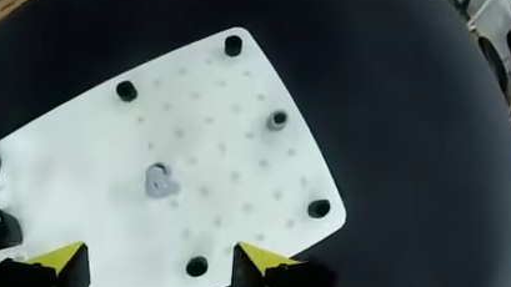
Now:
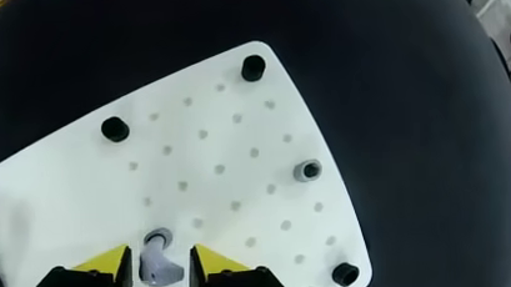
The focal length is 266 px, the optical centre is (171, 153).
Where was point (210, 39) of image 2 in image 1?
[202, 26]
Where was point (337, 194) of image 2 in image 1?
[307, 143]
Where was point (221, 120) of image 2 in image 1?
[209, 85]
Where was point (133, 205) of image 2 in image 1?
[139, 149]
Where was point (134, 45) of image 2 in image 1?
[141, 32]
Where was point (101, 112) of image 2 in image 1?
[115, 80]
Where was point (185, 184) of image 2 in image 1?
[181, 132]
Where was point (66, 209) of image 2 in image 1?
[84, 156]
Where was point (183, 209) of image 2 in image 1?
[179, 151]
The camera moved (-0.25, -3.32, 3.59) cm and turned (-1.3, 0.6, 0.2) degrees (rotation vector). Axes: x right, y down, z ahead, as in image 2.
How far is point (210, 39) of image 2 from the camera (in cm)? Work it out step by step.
In image 1: (202, 26)
Lens distortion: too large to triangulate
Depth ≈ 15.3 cm
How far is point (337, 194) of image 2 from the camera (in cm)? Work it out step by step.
In image 1: (307, 143)
Lens distortion: too large to triangulate
Depth ≈ 12.1 cm
